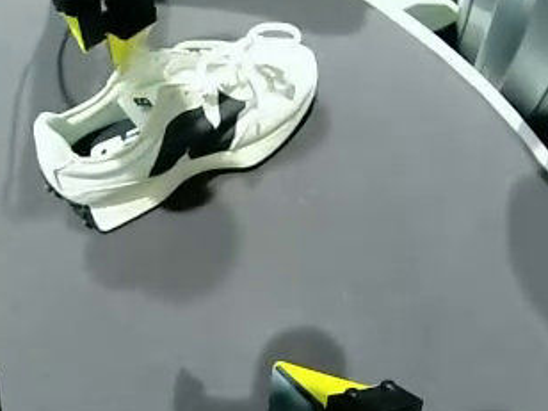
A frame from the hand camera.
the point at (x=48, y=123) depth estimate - 25.4 cm.
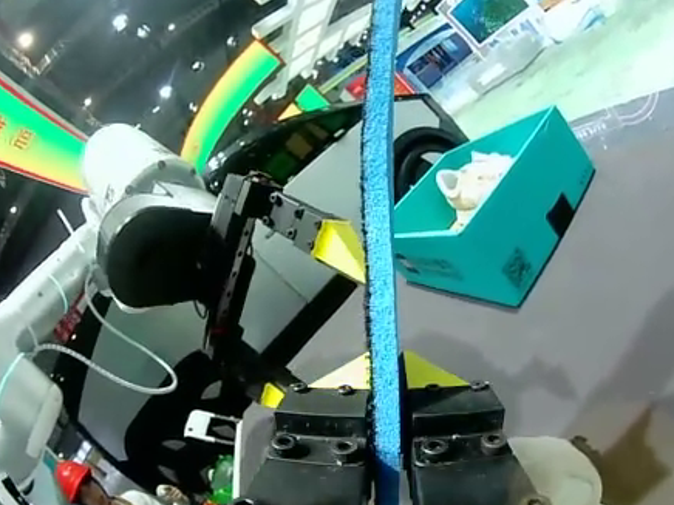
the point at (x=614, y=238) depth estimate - 30.1 cm.
